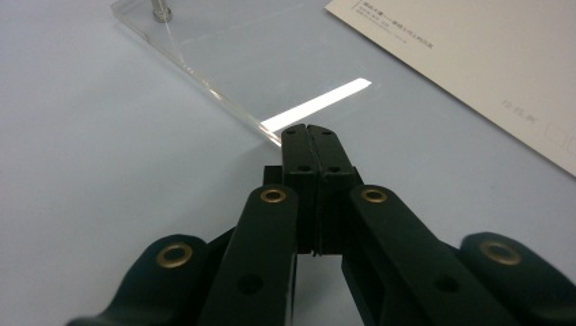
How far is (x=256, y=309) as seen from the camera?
0.048 metres

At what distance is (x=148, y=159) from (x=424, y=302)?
127mm

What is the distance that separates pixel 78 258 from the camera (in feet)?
0.385

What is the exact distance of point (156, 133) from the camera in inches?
5.61

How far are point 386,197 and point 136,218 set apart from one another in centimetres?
10.5

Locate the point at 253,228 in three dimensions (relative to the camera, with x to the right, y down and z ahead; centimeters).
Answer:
(-0.8, 1.5, 6.5)

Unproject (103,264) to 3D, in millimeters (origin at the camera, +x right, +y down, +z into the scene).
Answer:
(-74, 41, 118)

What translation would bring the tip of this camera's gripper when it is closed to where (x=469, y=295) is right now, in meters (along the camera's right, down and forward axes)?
(0.026, 0.027, -0.058)

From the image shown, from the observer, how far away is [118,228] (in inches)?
4.88

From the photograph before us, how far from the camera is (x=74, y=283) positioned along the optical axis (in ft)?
0.374

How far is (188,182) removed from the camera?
13.6 cm

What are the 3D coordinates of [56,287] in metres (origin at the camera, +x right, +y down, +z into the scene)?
(-0.089, 0.048, 0.113)

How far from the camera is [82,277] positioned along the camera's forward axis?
0.378ft

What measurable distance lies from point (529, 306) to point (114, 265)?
5.20 inches

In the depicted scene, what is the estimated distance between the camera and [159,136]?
14.2 centimetres

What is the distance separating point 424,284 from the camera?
5.2 cm

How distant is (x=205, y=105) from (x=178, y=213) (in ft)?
0.187

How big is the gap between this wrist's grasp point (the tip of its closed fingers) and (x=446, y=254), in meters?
0.061

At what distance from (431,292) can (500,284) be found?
0.016 meters
